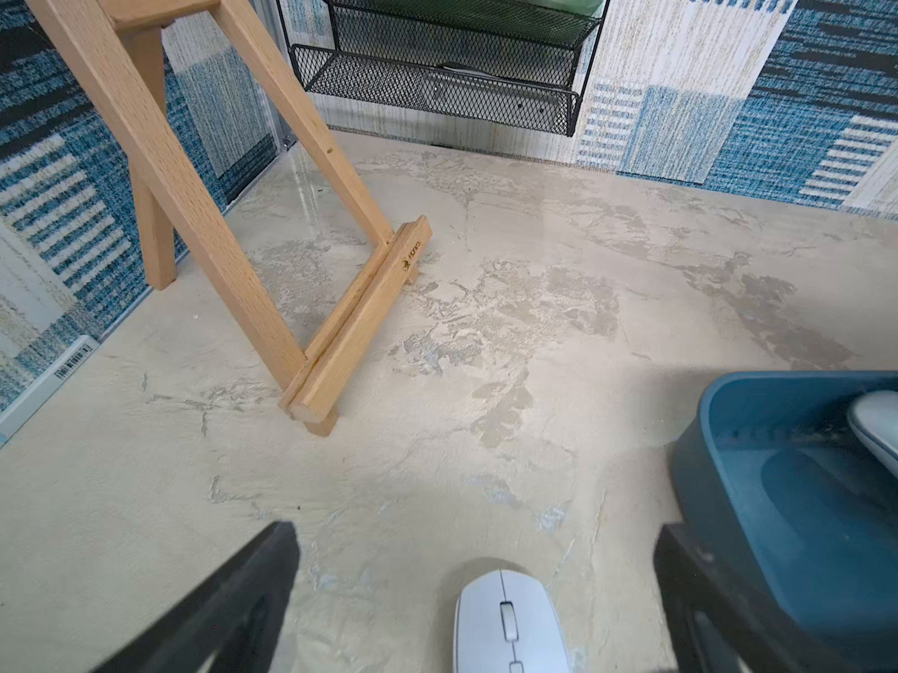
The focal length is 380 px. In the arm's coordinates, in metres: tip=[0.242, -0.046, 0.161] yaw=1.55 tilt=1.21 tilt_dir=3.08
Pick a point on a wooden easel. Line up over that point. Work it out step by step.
Wooden easel: pixel (107, 38)
Where the gripper would land: (453, 617)
Error right in the picture ≈ -0.160 m
Error up in the picture ≈ 0.162 m
Picture right, in the arm's axes = (cos(yaw), sin(yaw)) = (cos(1.55), sin(1.55)) = (0.021, 1.000)
Picture up, in the arm's axes = (-sin(yaw), cos(yaw)) = (-1.000, 0.021)
Move = error right × picture right + error up × picture up = -0.160 × (0.021, 1.000) + 0.162 × (-1.000, 0.021) = (-0.165, -0.157) m
New position = tip + move = (0.242, -0.046) + (-0.165, -0.157) = (0.077, -0.203) m
Length of the move = √((-0.165)² + (-0.157)²) = 0.228 m
Lined up before the move (within 0.02 m)? 0.228 ≥ 0.02, so no
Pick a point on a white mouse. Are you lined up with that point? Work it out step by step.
White mouse: pixel (507, 632)
Where the gripper would land: (453, 617)
Error right in the picture ≈ 0.027 m
Error up in the picture ≈ -0.006 m
Picture right, in the arm's axes = (cos(yaw), sin(yaw)) = (cos(1.55), sin(1.55)) = (0.021, 1.000)
Picture up, in the arm's axes = (-sin(yaw), cos(yaw)) = (-1.000, 0.021)
Move = error right × picture right + error up × picture up = 0.027 × (0.021, 1.000) + (-0.006) × (-1.000, 0.021) = (0.007, 0.027) m
New position = tip + move = (0.242, -0.046) + (0.007, 0.027) = (0.249, -0.019) m
Length of the move = √(0.007² + 0.027²) = 0.028 m
Lined up (within 0.02 m)? 0.028 ≥ 0.02, so no
